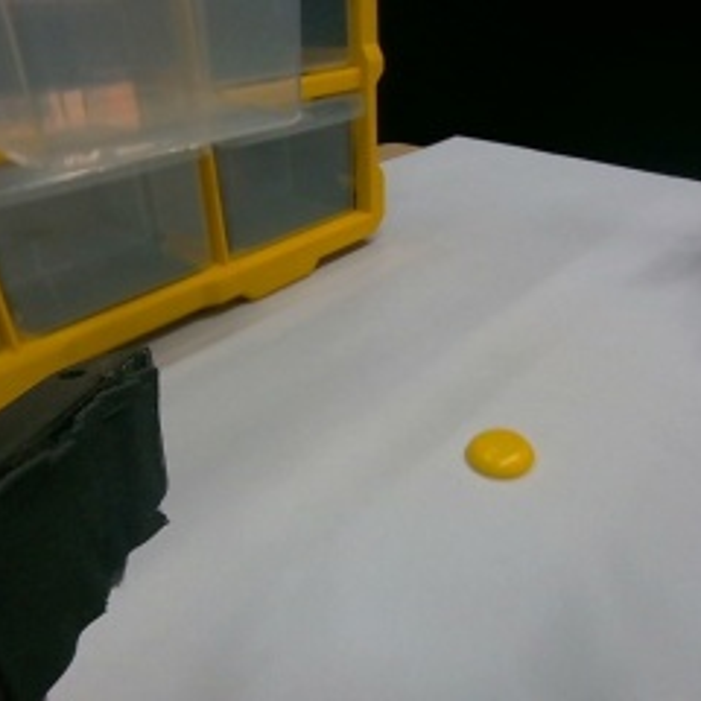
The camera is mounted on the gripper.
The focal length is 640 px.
I'm about to grab the yellow disc at [498, 451]. How wide is it? Give it in inches. Answer in JSON. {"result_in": 1.1}
